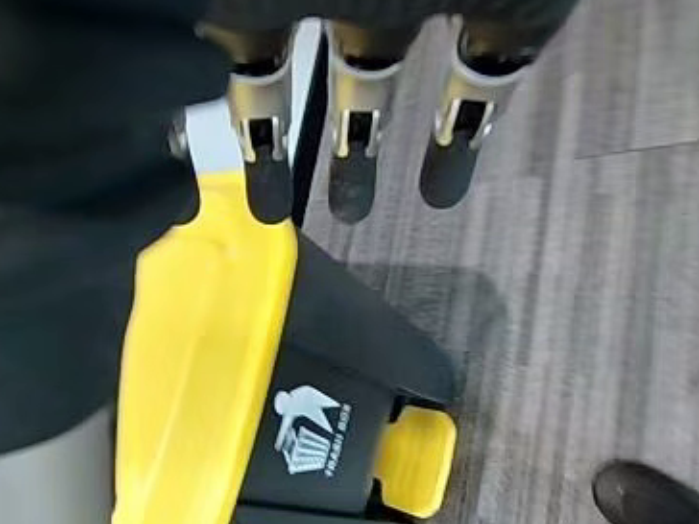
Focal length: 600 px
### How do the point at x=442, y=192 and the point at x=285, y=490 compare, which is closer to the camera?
the point at x=442, y=192

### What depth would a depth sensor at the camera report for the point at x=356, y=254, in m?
0.826 metres

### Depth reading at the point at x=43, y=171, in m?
0.050 metres

